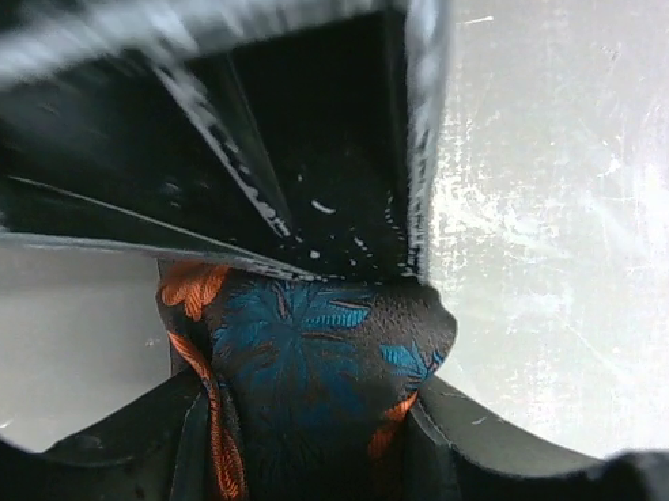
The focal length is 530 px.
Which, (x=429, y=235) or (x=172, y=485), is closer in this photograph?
(x=172, y=485)

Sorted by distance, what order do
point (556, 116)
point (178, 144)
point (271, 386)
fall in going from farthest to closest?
point (556, 116) → point (271, 386) → point (178, 144)

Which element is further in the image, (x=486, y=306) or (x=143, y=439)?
(x=486, y=306)

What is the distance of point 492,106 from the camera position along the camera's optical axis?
0.475ft

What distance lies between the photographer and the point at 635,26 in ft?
0.471

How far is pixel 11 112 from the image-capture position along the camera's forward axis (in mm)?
59

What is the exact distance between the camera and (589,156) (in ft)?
0.490

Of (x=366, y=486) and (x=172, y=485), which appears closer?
(x=172, y=485)

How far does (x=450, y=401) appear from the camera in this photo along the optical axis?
94 millimetres

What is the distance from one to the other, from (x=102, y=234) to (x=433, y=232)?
0.097 m

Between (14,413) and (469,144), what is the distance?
154 millimetres

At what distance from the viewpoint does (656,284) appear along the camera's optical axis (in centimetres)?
15.8

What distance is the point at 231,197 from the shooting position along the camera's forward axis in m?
0.079

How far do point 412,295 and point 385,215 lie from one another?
0.021 meters

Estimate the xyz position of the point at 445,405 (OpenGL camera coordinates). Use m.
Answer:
(0.019, -0.027, -0.092)

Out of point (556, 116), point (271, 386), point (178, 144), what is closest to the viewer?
point (178, 144)

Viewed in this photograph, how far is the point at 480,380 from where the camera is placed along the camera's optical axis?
0.160m

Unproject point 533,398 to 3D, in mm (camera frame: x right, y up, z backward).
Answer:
(61, -45, -163)

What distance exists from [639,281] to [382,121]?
4.89 inches

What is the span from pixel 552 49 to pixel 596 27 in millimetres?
12

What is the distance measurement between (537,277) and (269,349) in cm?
9.4

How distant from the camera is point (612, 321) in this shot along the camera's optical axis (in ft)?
0.524

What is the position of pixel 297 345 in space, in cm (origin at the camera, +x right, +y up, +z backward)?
(-0.7, -1.7, -9.3)
